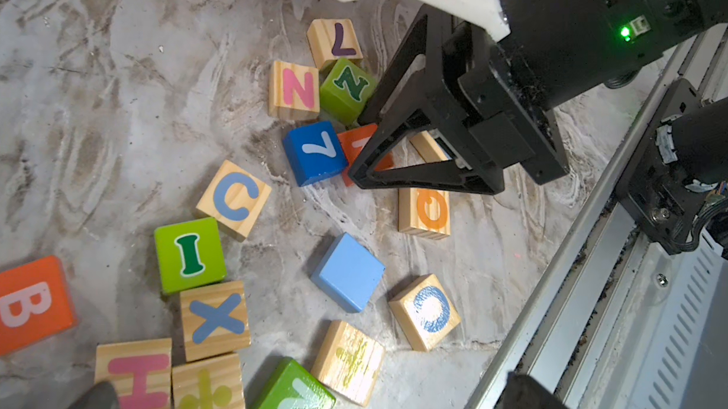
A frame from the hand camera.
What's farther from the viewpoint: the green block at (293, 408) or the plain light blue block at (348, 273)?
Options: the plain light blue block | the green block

the plain light blue block

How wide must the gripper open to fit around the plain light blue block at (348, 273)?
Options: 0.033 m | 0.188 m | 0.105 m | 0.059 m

0.033 m

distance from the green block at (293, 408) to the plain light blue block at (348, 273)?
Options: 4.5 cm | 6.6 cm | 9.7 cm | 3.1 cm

6.6 cm

